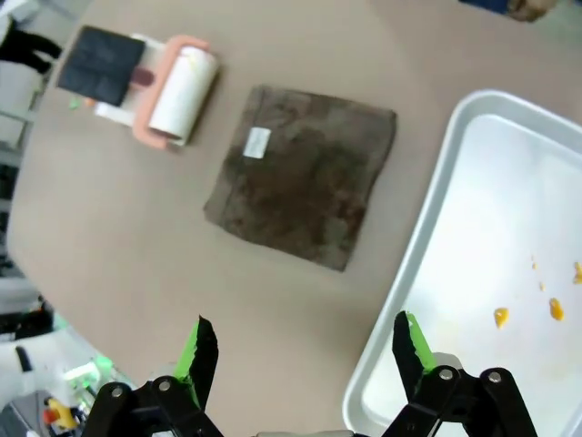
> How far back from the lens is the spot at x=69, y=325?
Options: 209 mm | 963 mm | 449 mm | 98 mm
449 mm
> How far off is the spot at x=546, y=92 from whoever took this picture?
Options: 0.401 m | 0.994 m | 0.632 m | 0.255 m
0.255 m
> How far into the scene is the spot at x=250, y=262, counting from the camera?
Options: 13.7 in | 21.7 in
13.7 in
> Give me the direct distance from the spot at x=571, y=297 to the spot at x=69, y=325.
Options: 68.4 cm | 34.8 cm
68.4 cm
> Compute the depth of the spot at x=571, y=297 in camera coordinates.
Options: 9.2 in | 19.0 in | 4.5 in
9.2 in
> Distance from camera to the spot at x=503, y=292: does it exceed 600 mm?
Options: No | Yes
No
